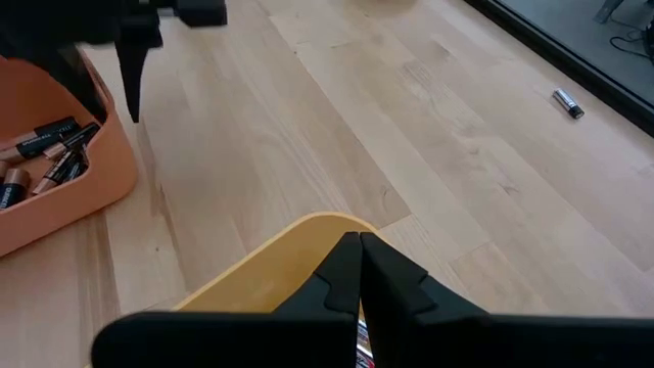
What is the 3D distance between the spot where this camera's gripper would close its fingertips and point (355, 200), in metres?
0.183

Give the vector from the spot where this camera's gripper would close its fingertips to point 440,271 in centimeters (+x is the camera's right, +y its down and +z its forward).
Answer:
(7.6, 4.9, 14.9)

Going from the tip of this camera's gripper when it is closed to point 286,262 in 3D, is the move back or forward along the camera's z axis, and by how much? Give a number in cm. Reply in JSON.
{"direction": "forward", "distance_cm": 9.6}

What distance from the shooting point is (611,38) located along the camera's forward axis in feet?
6.828

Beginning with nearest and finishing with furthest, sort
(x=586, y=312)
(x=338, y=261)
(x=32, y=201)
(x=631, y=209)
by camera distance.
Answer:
1. (x=338, y=261)
2. (x=32, y=201)
3. (x=586, y=312)
4. (x=631, y=209)

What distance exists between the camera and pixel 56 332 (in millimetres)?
219

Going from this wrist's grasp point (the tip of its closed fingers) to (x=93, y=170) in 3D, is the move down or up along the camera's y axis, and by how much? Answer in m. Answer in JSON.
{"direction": "up", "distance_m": 0.029}

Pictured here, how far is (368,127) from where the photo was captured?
34.5cm

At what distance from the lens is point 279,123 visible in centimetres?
34.1

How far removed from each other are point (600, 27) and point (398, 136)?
268.2 centimetres

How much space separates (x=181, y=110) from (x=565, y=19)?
271.9 centimetres

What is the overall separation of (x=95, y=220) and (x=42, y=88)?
12.7 cm

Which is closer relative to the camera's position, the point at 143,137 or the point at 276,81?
the point at 143,137

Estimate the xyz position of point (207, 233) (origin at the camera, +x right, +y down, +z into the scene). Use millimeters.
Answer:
(-98, 39, 266)

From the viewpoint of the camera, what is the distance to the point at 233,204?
0.283 m

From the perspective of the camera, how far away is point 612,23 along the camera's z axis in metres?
2.191

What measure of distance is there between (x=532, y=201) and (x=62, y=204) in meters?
0.383

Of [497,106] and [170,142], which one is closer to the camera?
[170,142]

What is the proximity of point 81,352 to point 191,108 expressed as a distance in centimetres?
23.1

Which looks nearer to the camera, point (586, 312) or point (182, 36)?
point (586, 312)

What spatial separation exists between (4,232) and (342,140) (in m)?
0.268

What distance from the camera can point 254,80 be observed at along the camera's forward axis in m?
0.378

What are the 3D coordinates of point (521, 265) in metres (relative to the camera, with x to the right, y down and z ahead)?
(0.154, 0.065, 0.264)

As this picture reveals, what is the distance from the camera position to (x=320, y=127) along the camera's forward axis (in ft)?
1.117

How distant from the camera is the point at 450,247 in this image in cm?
27.0

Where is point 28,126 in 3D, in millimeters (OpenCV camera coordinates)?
(-270, -53, 293)

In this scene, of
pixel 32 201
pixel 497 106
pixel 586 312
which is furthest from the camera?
pixel 497 106
